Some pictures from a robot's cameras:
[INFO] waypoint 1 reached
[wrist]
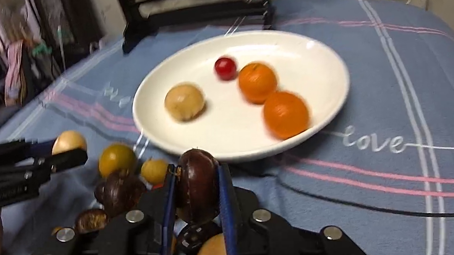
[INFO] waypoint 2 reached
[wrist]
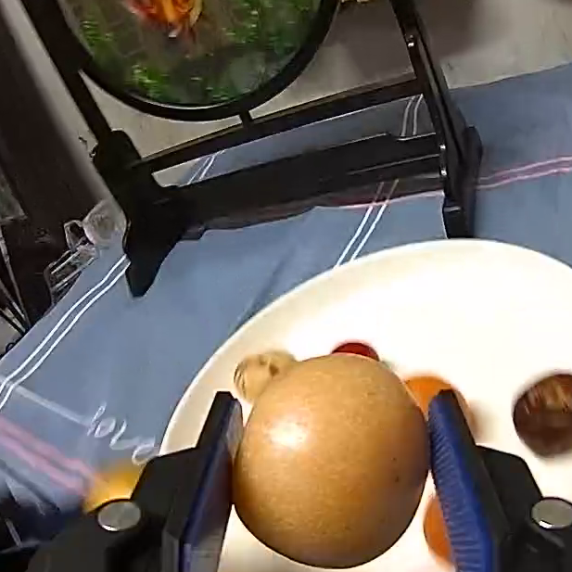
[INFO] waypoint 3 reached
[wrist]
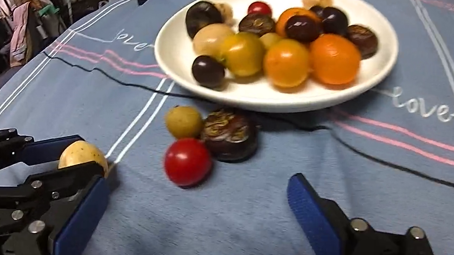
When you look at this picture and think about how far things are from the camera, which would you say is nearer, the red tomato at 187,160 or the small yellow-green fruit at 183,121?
red tomato

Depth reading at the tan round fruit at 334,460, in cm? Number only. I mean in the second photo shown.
9.9

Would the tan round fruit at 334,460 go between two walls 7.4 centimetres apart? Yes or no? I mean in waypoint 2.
yes

